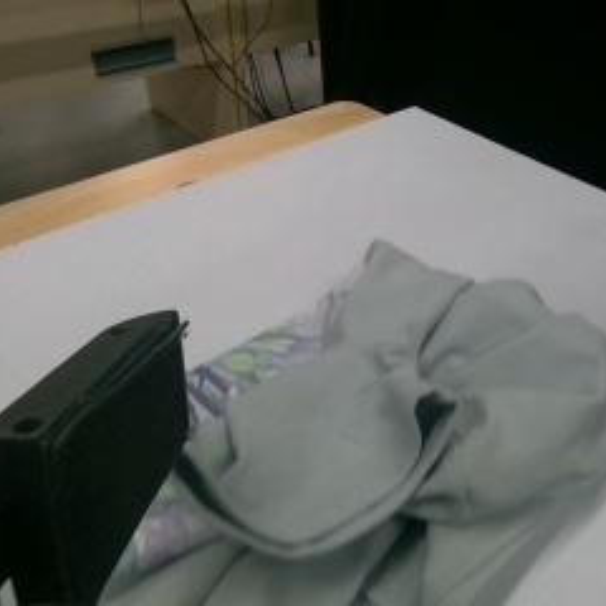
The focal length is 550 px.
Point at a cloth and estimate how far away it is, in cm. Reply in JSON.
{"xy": [380, 473], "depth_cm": 20.4}
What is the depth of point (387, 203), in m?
0.437
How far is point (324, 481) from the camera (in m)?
0.201
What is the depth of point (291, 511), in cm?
19.2
